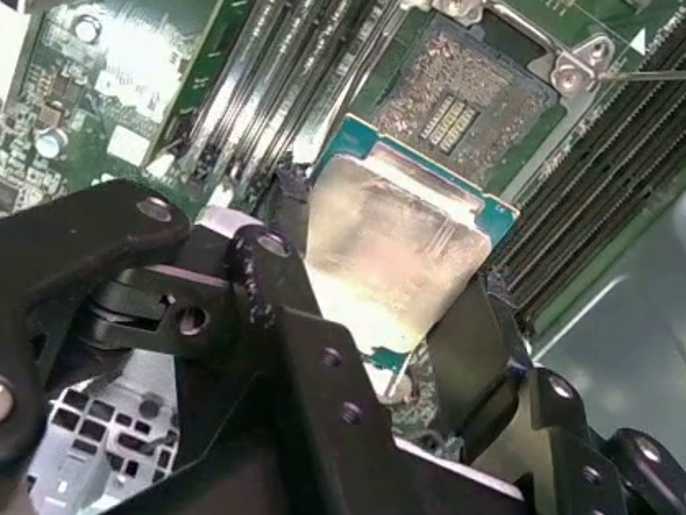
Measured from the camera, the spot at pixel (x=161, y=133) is 20.4 cm away.
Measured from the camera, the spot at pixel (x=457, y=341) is 14.4 cm away.
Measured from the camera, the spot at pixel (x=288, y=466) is 7.3 cm away.
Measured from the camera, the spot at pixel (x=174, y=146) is 22.5 cm away.
